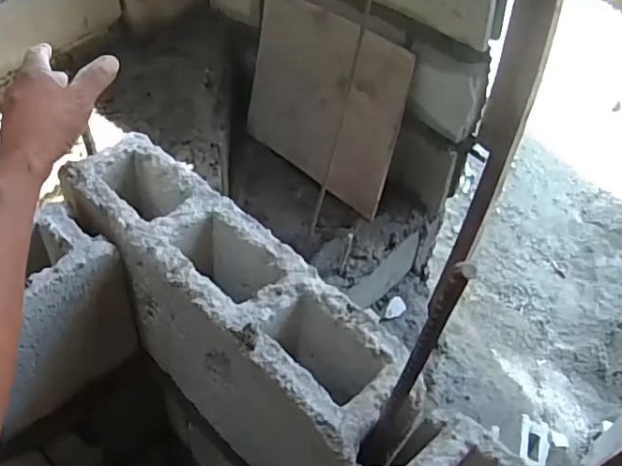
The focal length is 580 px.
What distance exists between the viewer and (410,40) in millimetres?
1158

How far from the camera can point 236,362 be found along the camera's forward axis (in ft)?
1.412

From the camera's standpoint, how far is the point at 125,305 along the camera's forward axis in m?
0.536

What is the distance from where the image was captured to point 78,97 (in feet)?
1.379

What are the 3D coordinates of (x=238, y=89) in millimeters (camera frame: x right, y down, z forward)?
(-178, -378, 1493)

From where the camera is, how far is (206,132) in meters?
1.209

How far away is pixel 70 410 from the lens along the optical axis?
0.565 m

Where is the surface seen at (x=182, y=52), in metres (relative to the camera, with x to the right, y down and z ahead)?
(-0.314, -0.475, 1.441)

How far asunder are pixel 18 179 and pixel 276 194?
1.068 meters

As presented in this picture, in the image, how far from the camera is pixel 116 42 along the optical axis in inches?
58.18

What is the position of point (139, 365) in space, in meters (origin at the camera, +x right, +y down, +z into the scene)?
(-0.188, 0.149, 0.613)

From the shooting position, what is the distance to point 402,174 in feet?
4.682

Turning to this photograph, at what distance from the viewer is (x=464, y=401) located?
159.8 centimetres
